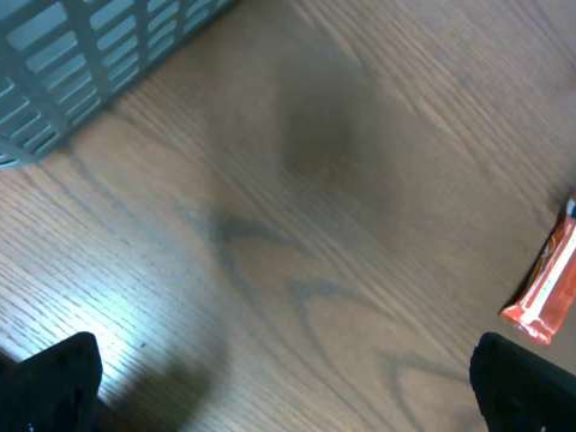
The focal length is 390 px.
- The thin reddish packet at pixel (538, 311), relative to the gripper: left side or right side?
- Hmm, right.
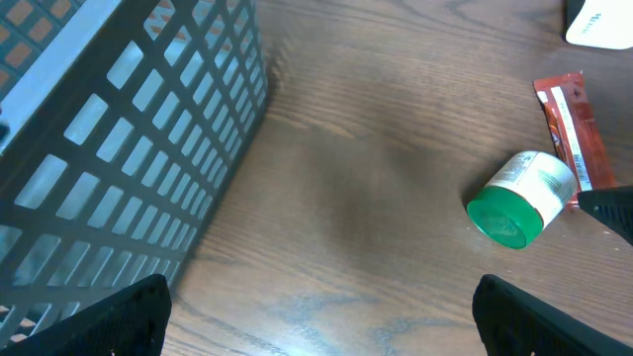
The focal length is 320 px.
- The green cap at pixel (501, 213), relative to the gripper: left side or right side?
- Hmm, right.
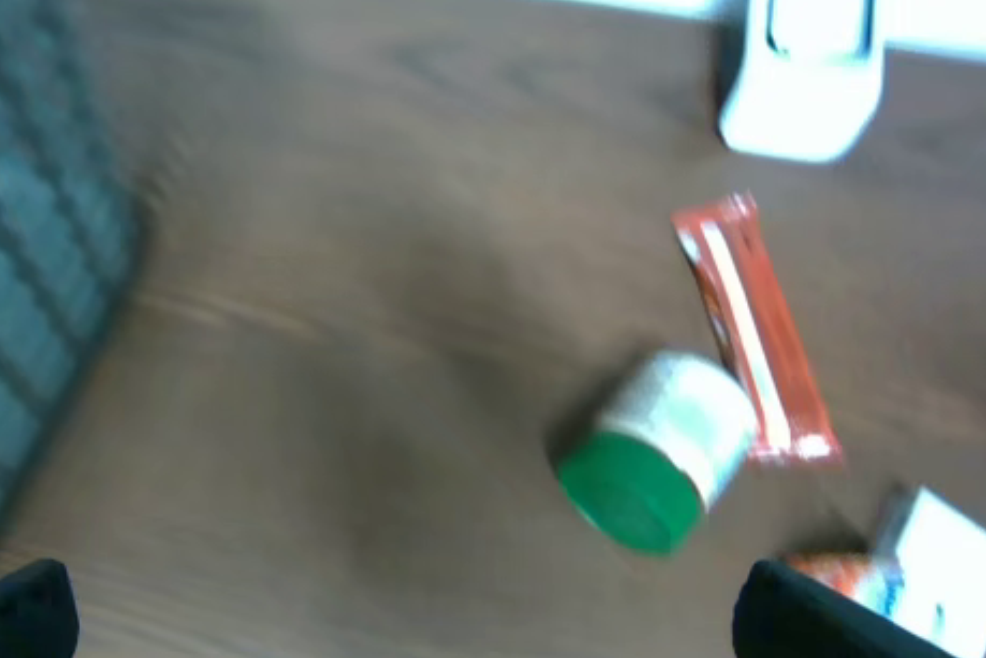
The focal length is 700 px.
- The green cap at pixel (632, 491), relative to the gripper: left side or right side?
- Hmm, right.
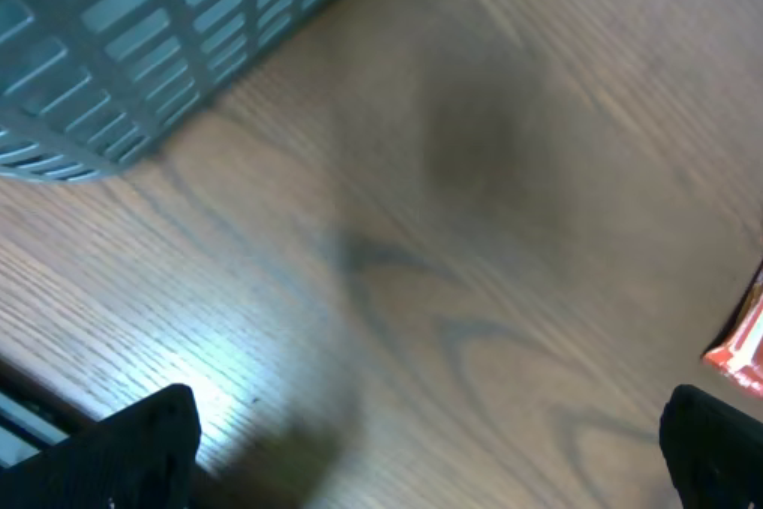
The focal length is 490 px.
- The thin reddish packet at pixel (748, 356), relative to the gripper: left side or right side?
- Hmm, right.
